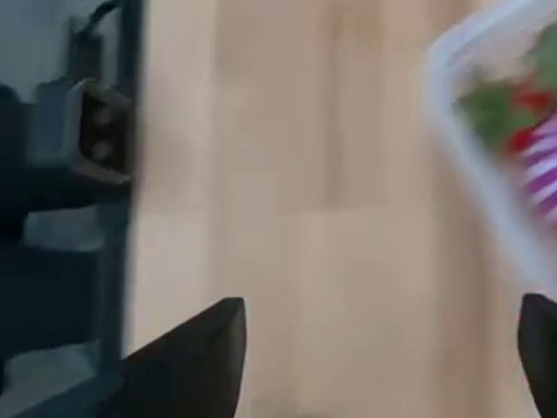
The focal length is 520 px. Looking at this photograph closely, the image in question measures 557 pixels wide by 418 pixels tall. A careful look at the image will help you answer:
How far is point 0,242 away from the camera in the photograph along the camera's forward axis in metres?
0.684

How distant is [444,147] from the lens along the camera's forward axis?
9.62 inches

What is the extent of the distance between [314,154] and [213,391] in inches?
7.51

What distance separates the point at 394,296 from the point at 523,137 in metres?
0.089

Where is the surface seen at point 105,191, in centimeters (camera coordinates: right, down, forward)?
(-8.9, -0.9, 28.4)

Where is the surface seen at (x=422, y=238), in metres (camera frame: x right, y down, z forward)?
(0.067, 0.014, 0.239)

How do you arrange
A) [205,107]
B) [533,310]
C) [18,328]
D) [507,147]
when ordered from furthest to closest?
[18,328]
[205,107]
[507,147]
[533,310]

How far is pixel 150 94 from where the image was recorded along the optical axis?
0.995 feet

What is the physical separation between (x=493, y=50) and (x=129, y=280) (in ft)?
0.684

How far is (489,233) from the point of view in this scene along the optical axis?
9.05 inches

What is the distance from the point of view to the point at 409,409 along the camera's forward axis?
0.226 metres

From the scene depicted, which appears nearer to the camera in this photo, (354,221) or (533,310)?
(533,310)

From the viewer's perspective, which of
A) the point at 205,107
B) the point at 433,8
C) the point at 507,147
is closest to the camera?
the point at 507,147

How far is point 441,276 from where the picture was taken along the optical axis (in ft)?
0.764

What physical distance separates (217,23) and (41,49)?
1.312 m

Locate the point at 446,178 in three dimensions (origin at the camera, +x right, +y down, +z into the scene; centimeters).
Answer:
(8.0, -1.4, 24.1)

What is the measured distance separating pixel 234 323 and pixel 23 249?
663 mm

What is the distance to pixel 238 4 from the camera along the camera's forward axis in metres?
0.297

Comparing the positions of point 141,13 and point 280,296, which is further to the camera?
point 141,13

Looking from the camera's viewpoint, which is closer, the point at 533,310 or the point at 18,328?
the point at 533,310

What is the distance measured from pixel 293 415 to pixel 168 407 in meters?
0.187

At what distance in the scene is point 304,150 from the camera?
0.267 metres

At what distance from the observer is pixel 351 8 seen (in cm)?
27.5
